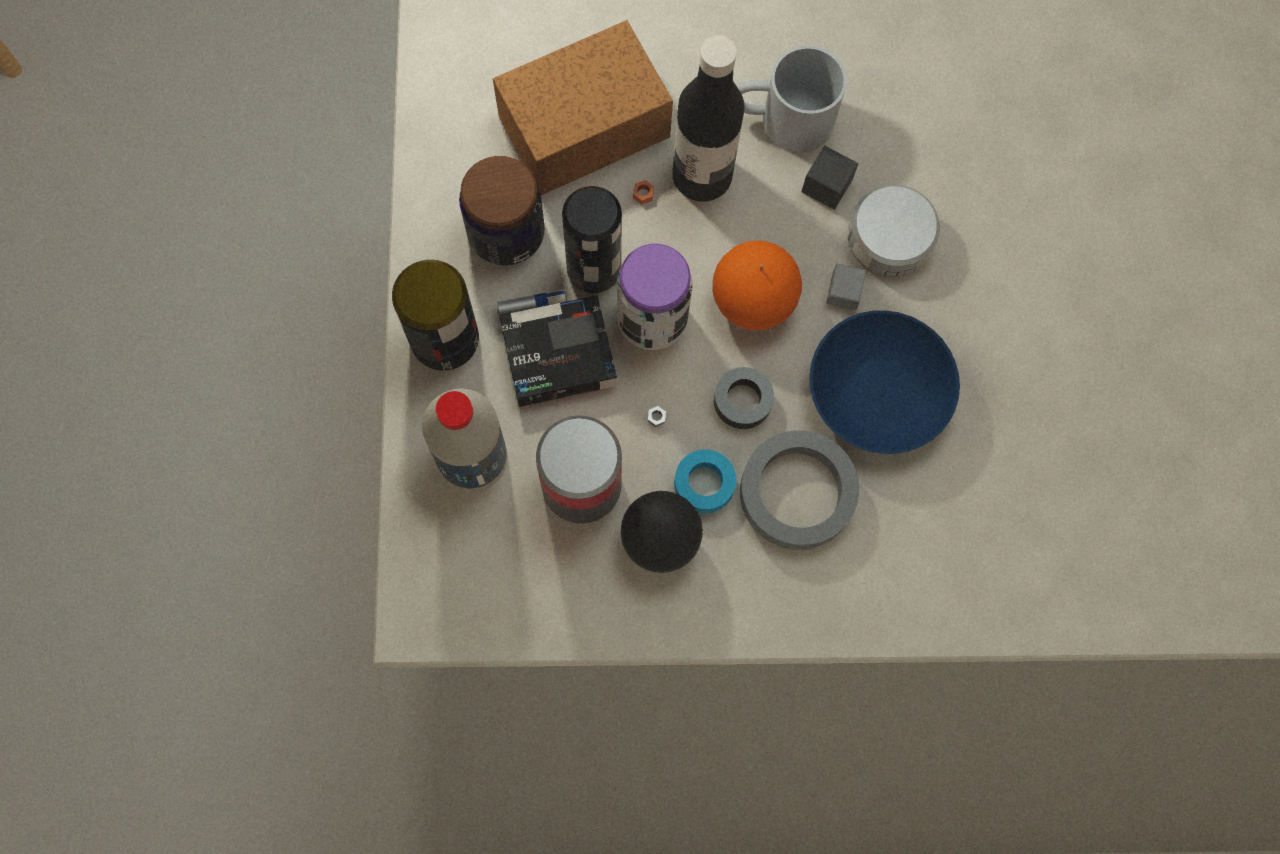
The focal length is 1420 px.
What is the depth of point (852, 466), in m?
1.307
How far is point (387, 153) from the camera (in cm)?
216.3
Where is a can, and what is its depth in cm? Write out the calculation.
Pixel: (580, 468)
Edges: (537, 469), (621, 469)
Size in the image = 621 − 537 = 84 px
Physical size ≈ 7.2 cm
Depth = focal length × physical size ÷ size in the image = 1420 × 7.2 ÷ 84 = 121.7 cm
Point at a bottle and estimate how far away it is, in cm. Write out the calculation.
Pixel: (465, 439)
Edges: (433, 456), (498, 424)
Size in the image = √((498 − 433)² + (456 − 424)²) = 72 px
Physical size ≈ 6.2 cm
Depth = focal length × physical size ÷ size in the image = 1420 × 6.2 ÷ 72 = 122.3 cm
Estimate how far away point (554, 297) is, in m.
1.354
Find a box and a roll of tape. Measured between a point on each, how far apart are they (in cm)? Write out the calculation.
Box: at (558, 351), depth ≈ 133.0 cm
Roll of tape: at (812, 449), depth ≈ 131.2 cm
Difference across the image ≈ 25.3 cm
Depth difference = 133.0 − 131.2 = 1.8 cm
Distance = √(difference across the image² + depth difference²) = √(25.3² + 1.8²) = 25.4 cm
